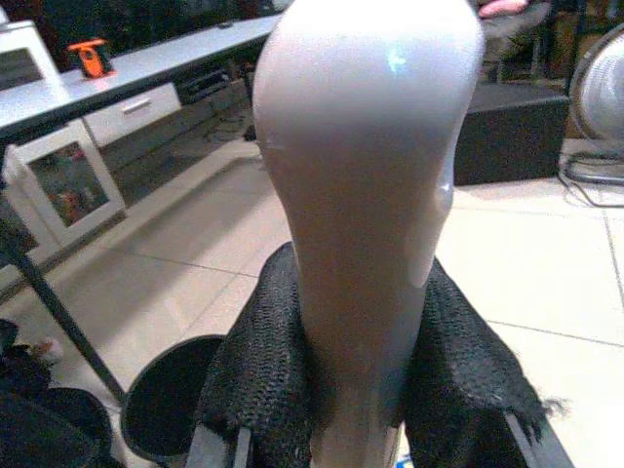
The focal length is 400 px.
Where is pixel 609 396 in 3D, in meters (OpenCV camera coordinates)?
(0.555, 0.300, 0.749)

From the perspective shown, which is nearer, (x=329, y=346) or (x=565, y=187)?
(x=329, y=346)

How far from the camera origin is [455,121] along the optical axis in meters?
0.07

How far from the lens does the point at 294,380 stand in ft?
0.19

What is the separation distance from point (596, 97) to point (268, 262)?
153.0 cm

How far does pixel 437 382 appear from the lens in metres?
0.07

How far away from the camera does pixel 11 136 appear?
63.9 centimetres

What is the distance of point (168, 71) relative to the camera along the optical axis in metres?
0.85

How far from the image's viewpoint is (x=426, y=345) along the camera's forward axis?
0.07 metres

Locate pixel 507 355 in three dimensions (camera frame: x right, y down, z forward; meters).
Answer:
(0.032, 0.020, 0.067)

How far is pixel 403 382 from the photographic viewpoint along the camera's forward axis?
0.07 metres

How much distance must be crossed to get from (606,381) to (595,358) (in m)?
0.05

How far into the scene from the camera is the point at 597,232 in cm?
110.1

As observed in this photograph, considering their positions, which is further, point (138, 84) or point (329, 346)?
point (138, 84)

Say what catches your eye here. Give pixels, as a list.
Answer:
- broom handle (366,194)

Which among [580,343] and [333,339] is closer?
[333,339]

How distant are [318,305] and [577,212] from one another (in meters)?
1.38
